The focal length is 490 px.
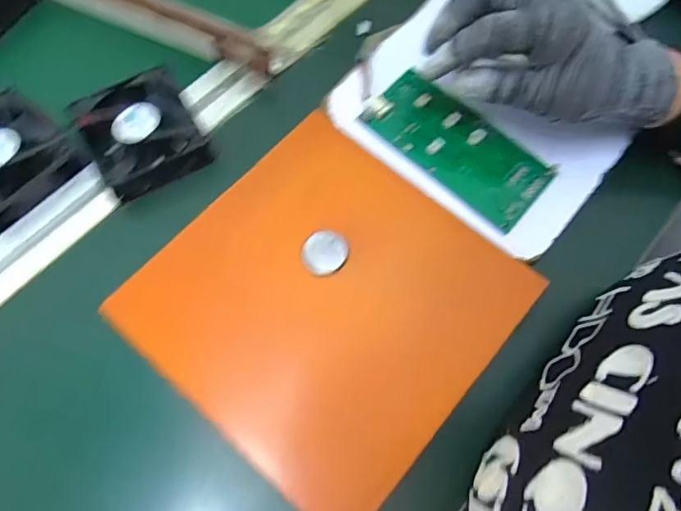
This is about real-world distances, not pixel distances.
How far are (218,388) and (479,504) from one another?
0.501ft

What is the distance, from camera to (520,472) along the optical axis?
0.235 metres

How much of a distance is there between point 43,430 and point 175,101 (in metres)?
0.352

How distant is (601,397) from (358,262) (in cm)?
15.5

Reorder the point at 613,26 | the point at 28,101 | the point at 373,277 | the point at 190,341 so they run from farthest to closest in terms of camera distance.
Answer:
the point at 613,26, the point at 28,101, the point at 373,277, the point at 190,341

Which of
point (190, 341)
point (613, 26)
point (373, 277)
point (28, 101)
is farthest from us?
point (613, 26)

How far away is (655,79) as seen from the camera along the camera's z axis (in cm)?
31.6

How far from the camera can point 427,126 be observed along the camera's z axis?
14.18 inches

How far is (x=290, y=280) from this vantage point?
12.47 inches

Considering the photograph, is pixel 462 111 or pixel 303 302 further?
pixel 462 111

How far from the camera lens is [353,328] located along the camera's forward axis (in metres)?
0.315

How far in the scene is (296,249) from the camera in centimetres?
32.2

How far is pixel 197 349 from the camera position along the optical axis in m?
0.292

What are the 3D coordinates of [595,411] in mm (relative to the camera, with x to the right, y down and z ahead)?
(117, 71, 230)

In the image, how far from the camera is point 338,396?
298 millimetres

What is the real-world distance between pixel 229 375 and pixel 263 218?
10.3 cm

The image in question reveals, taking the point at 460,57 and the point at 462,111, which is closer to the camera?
the point at 460,57

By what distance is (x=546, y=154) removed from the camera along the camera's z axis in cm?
38.8

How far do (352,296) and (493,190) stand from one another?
0.126 meters

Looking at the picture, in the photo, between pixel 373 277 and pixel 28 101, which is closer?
pixel 373 277

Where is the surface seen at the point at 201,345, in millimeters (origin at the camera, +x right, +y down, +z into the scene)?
(-84, 54, 294)

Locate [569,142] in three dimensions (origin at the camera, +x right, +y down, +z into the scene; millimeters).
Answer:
(173, -85, 378)
